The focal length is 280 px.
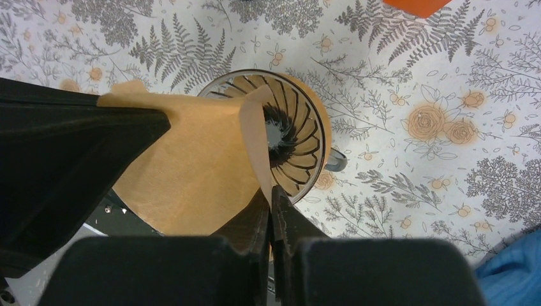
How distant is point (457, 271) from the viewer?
0.031 meters

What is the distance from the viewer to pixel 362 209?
36.0 cm

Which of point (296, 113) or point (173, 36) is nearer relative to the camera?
point (296, 113)

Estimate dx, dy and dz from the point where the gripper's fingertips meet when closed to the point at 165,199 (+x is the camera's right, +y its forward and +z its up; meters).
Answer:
(-0.065, 0.018, -0.008)

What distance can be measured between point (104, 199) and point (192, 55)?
263 mm

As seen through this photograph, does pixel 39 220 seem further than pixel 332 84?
No

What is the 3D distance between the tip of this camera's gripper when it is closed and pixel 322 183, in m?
0.226

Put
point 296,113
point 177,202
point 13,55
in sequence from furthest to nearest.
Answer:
point 13,55 > point 296,113 > point 177,202

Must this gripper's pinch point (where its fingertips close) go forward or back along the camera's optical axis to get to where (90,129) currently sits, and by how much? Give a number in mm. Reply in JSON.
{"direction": "back", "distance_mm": 46}

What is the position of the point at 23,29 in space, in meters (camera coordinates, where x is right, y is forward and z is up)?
(-0.379, 0.415, 0.192)

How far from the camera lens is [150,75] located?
0.387 metres

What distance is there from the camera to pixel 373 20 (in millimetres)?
322

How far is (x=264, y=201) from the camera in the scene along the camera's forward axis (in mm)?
113

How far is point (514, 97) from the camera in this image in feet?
1.006

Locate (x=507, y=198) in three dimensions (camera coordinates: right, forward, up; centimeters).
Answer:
(27.9, 32.5, -5.0)

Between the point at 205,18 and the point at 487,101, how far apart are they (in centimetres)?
35.7

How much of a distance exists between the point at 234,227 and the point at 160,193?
0.097 m

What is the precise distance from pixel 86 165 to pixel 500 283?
409mm

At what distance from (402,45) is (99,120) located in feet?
1.074

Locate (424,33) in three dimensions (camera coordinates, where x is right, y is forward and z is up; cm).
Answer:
(17.4, 31.4, 14.1)

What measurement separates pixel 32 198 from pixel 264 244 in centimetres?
9.0

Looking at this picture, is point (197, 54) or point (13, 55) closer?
point (197, 54)

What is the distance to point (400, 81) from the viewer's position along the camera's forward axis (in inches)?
12.87

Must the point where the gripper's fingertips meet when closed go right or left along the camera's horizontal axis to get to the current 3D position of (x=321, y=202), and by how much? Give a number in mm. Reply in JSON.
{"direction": "right", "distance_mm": 66}

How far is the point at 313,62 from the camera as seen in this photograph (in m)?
0.342

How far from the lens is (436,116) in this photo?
12.81 inches

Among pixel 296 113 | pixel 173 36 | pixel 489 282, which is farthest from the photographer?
pixel 173 36
